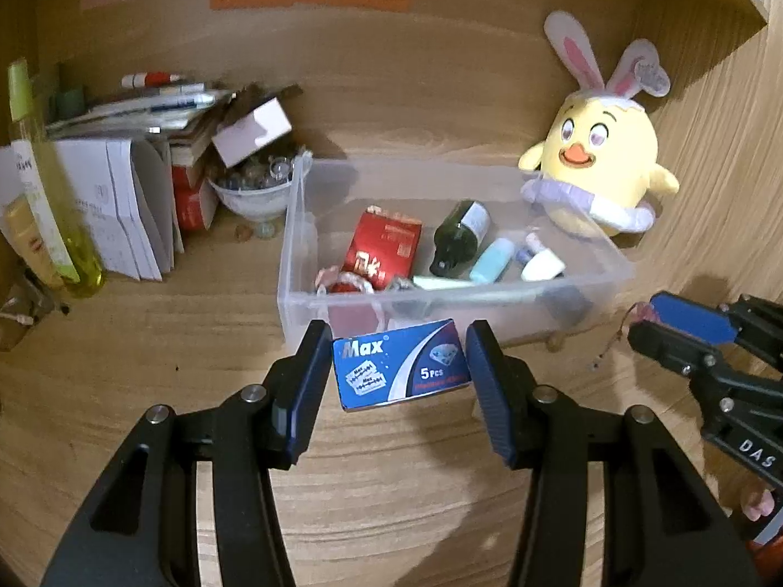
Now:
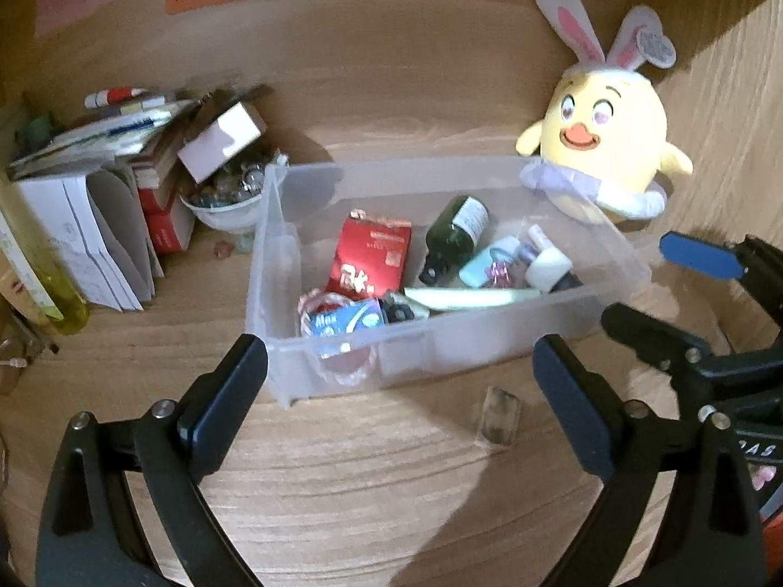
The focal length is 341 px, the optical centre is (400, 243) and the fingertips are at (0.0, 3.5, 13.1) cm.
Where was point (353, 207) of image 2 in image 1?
[369, 204]
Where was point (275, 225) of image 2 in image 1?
[298, 212]
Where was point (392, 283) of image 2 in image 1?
[402, 271]
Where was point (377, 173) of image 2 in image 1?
[391, 176]
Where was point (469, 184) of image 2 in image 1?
[474, 195]
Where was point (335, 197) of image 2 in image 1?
[350, 197]
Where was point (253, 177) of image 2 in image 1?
[280, 167]
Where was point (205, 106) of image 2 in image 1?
[241, 98]
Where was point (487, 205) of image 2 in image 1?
[490, 212]
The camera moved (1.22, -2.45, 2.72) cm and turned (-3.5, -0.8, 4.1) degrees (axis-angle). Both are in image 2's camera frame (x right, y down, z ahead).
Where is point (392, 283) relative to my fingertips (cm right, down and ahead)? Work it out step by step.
Match in image 1: (402, 271)
Lens distortion: small
With the camera's turn undone = (402, 271) rotated by (3.5, 0.8, -4.1) degrees = (408, 250)
Disparity in y = 250 - 283 = -33 px
Pixels from centre = 250 - 243 = 7 px
Depth = (focal length * move down - pixels from centre * move ahead) / disparity = (341 * (-2.45) - 7 * 2.72) / (-33) = (-835.45 - 19.04) / (-33) = -854.49 / (-33) = 25.9 cm
Right of the camera = (x - centre x) * depth / focal length = (392 - 400) * 25.9 / 341 = -0.6 cm
Down from the camera = (y - centre y) * depth / focal length = (283 - 243) * 25.9 / 341 = 3.0 cm
From the fingertips = (right, down, depth) - fingertips = (-0.6, 3.0, 25.9) - (0.0, 3.5, 13.1) = (-0.6, -0.5, 12.8) cm
If I closed now, would that point be between the fingertips? no
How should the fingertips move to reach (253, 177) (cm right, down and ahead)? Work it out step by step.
Match in image 1: (280, 167)
Lens distortion: too large to triangulate
Depth ~ 27.3 cm
Right of the camera ~ -12.8 cm
Down from the camera ~ -5.8 cm
From the fingertips = (right, down, depth) - fingertips = (-12.8, -5.8, 27.3) - (0.0, 3.5, 13.1) = (-12.8, -9.3, 14.2) cm
If I closed now, would that point be between the fingertips? no
